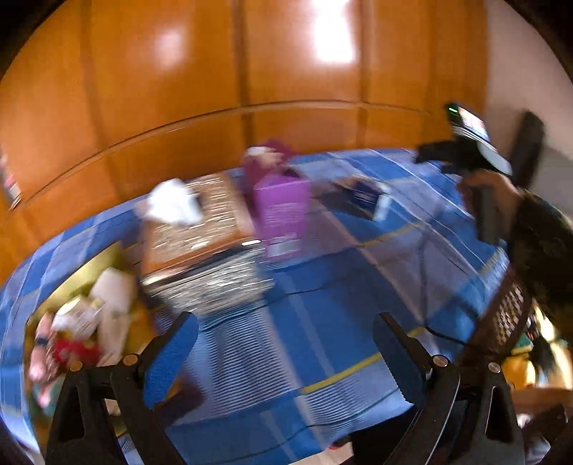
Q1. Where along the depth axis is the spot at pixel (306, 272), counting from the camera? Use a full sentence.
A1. The estimated depth of the spot at pixel (306, 272) from the camera is 0.296 meters.

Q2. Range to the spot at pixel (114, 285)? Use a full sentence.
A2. The z-distance from the camera to the spot at pixel (114, 285) is 0.261 meters.

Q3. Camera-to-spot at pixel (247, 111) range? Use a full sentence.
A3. Measured from the camera, the spot at pixel (247, 111) is 0.484 meters away.

